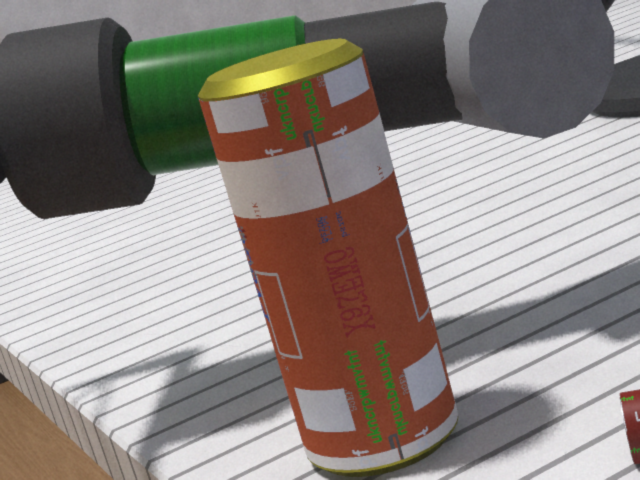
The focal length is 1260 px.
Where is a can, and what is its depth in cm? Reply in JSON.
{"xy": [331, 256], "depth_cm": 37.9}
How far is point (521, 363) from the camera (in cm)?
45.7
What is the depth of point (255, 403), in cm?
48.9
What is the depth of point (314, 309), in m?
0.385
